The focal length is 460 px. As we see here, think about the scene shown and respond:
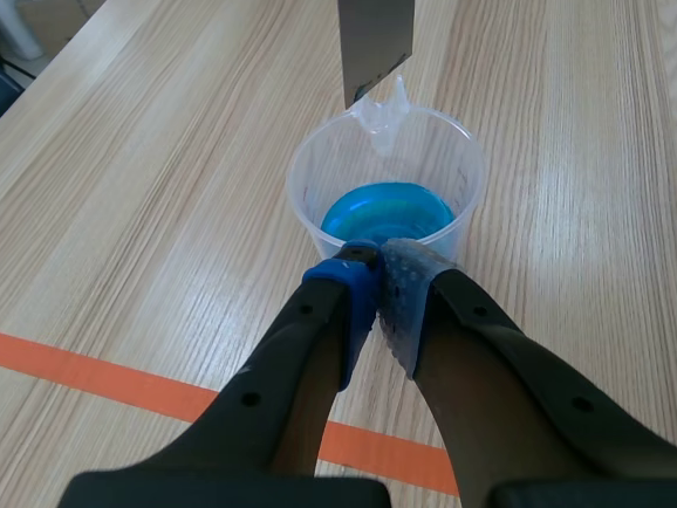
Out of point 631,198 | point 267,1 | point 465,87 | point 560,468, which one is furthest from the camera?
point 267,1

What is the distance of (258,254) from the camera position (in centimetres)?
30.7

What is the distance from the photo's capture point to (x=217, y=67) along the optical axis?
43.5 cm

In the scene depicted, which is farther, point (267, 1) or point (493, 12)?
point (267, 1)

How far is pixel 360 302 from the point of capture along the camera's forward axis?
4.06 inches

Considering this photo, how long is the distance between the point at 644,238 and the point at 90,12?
2120 millimetres

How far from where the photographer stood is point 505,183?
314 millimetres

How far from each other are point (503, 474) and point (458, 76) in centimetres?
36.8

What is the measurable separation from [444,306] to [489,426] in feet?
0.076

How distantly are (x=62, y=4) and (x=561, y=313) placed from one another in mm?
2163

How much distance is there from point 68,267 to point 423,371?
303mm

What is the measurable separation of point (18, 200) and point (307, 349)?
0.392 meters

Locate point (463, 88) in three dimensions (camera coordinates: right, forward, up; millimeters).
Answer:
(101, 374, 134)

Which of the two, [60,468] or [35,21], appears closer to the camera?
[60,468]

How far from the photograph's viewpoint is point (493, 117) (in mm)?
352

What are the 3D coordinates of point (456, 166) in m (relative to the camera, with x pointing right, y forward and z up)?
(0.060, 0.237, 0.045)

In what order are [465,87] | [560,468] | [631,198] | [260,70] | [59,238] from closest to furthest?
[560,468] → [631,198] → [59,238] → [465,87] → [260,70]

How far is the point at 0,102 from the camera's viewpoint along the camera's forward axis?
45.0 centimetres

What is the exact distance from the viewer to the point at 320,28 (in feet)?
1.471

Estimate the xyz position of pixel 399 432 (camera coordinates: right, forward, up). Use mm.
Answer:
(31, 232, -91)

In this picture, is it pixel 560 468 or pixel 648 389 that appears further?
pixel 648 389

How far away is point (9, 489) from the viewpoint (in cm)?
23.9

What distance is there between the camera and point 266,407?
0.062 meters
